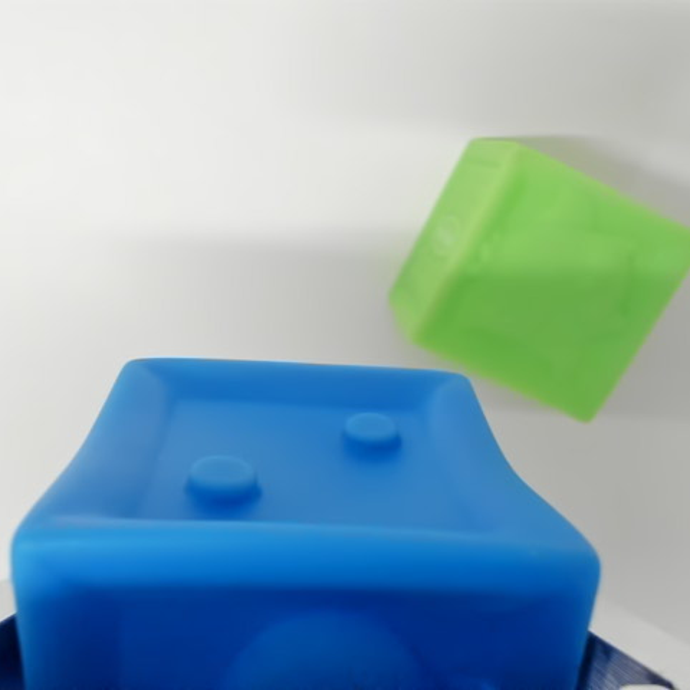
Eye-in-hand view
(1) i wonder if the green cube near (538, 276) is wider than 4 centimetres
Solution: yes
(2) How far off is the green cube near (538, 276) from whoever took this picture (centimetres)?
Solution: 18.2 centimetres
